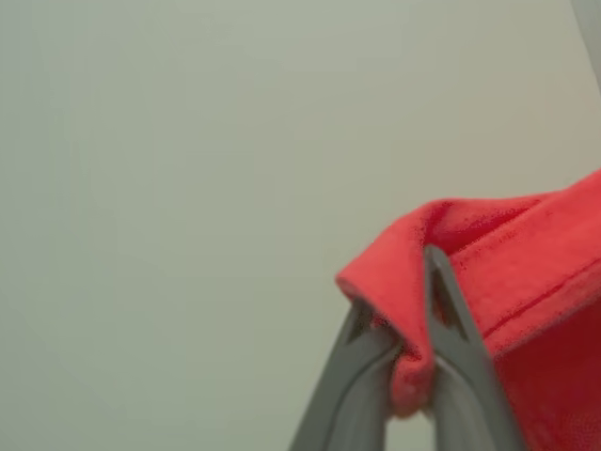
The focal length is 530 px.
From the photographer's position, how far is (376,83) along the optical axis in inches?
18.71

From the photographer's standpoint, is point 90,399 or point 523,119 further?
point 90,399

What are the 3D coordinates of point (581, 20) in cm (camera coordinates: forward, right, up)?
(43.7, 25.2, 18.7)

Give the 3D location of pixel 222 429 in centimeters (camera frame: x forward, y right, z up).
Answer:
(52.3, -7.5, -20.0)

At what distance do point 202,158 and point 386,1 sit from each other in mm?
223

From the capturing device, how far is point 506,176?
1.507 ft

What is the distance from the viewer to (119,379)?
1.765ft

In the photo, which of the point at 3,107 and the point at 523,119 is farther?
the point at 3,107

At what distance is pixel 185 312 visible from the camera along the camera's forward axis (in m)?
0.522

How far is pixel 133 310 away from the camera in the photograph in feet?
1.742

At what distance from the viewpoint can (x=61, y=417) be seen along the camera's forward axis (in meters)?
0.552

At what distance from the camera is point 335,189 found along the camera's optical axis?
48.9cm

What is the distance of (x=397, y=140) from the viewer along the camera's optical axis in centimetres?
47.6

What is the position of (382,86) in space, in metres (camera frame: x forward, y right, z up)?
(0.474, 0.075, 0.128)

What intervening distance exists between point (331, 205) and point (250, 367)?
0.574ft

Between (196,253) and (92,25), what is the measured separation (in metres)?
0.232

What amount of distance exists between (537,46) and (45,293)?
0.523m

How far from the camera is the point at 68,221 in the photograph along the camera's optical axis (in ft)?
1.757

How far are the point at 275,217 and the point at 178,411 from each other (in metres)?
0.215

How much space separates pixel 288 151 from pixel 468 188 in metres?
0.170
